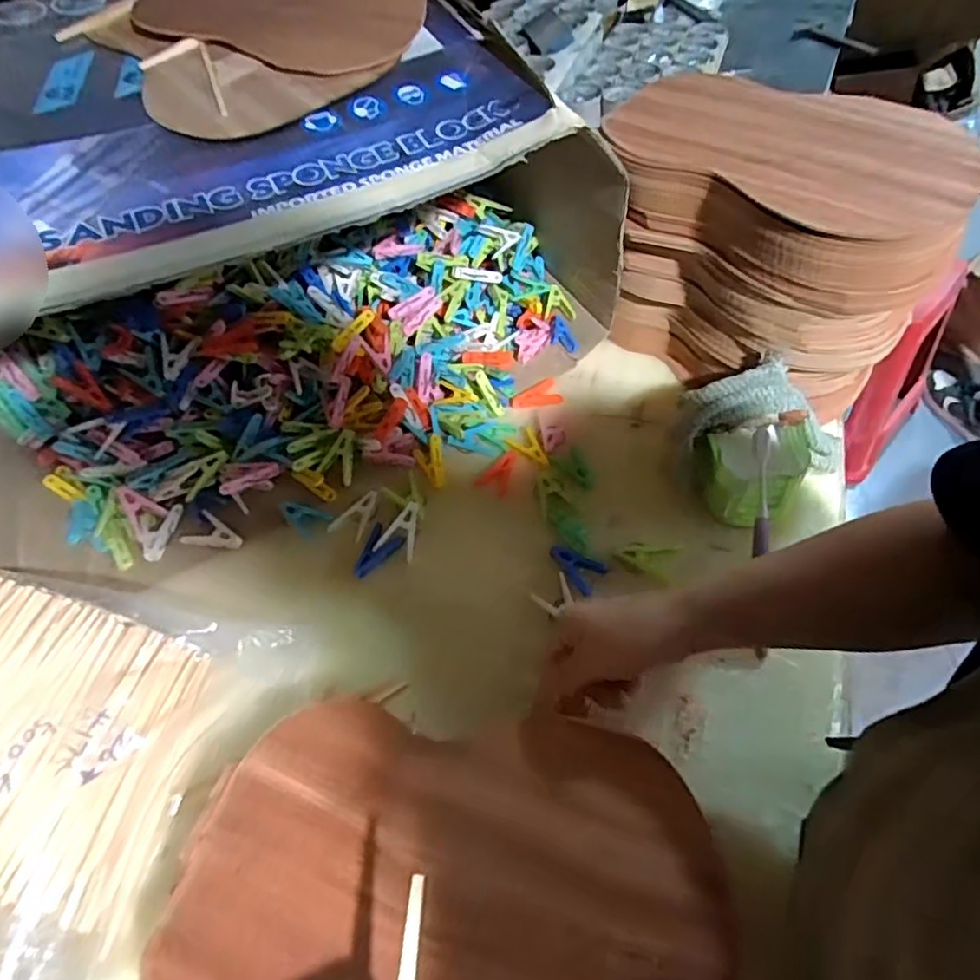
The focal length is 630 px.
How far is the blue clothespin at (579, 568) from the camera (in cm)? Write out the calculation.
Opposite edges: (551, 546), (605, 574)
Actual size ~ 5.5 cm
Apparent size = sqrt((605 - 551)**2 + (574 - 546)**2) = 61 px
Depth = focal length * actual size / apparent size = 630 * 5.5 / 61 = 56.8 cm
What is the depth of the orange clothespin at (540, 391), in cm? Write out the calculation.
Opposite edges: (511, 407), (556, 388)
Actual size ~ 5.3 cm
Apparent size = sqrt((556 - 511)**2 + (407 - 388)**2) = 49 px
Depth = focal length * actual size / apparent size = 630 * 5.3 / 49 = 68.1 cm
